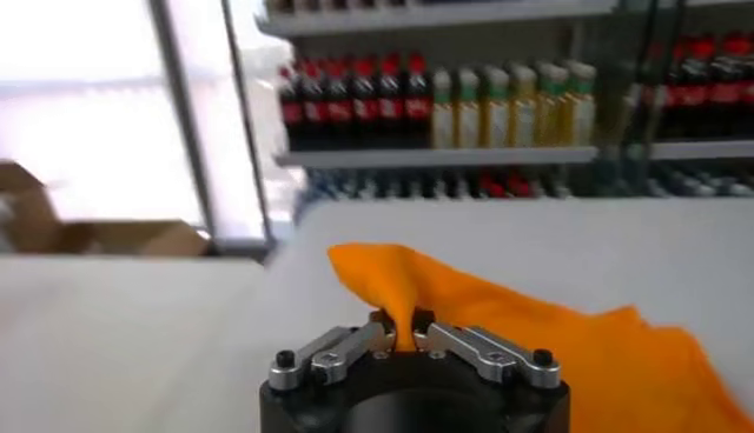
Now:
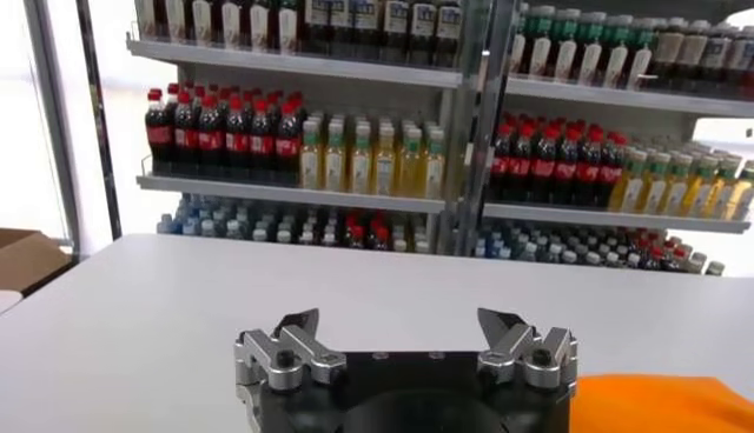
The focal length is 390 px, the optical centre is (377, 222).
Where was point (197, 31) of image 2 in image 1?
[321, 1]
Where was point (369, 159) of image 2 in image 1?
[507, 109]
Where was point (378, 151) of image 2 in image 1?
[517, 99]
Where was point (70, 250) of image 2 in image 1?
[207, 235]
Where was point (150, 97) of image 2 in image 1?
[280, 74]
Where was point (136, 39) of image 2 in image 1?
[263, 19]
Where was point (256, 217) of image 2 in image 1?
[384, 185]
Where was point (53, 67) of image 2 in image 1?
[178, 67]
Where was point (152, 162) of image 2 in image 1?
[287, 140]
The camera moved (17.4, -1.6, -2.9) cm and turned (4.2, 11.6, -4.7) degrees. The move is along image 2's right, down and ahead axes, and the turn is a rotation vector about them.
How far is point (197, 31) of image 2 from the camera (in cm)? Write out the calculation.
Same point in image 1: (321, 1)
Lens distortion: small
Without the rotation = (321, 1) rotated by (-4.2, -11.6, 4.7) degrees = (259, 21)
Parallax in x = 259 - 197 = 62 px
Pixels from centre = 259 - 377 = -118 px
Depth = (focal length * move right - pixels from centre * move ahead) / parallax = (390 * 17.4 - (-118) * (-2.9)) / 62 = (6786 - 342.2) / 62 = 6443.8 / 62 = 103.9 cm
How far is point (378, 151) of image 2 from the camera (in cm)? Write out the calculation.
Same point in image 1: (517, 99)
Lens distortion: small
Without the rotation = (517, 99) rotated by (-4.2, -11.6, 4.7) degrees = (439, 143)
Parallax in x = 439 - 378 = 61 px
Pixels from centre = 439 - 377 = 62 px
Depth = (focal length * move right - pixels from centre * move ahead) / parallax = (390 * 17.4 - 62 * (-2.9)) / 61 = (6786 - (-179.8)) / 61 = 6965.8 / 61 = 114.2 cm
